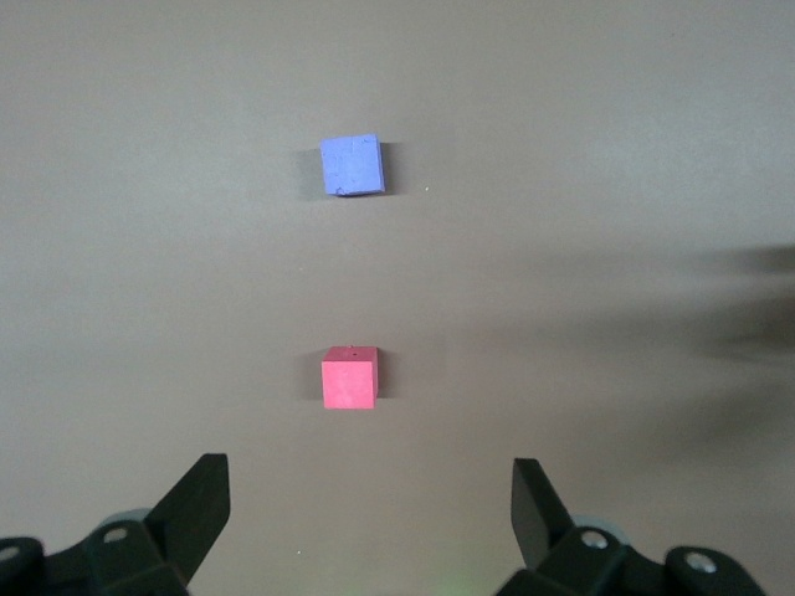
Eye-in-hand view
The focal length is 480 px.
What is the lateral distance, with direction, from the gripper tips to the block at 349,365?
A. 5.1 centimeters right
B. 5.1 centimeters left

B.

